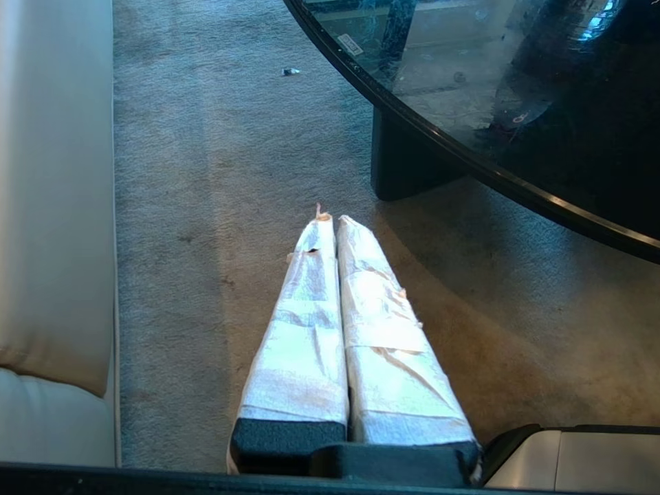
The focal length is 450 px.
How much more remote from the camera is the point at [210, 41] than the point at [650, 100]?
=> Something like 608 millimetres.
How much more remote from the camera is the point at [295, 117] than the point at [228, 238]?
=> Something like 132 millimetres.
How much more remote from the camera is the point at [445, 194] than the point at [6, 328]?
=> Something like 562 millimetres.
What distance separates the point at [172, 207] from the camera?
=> It's about 794 millimetres away.
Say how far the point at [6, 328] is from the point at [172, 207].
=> Roughly 521 millimetres.
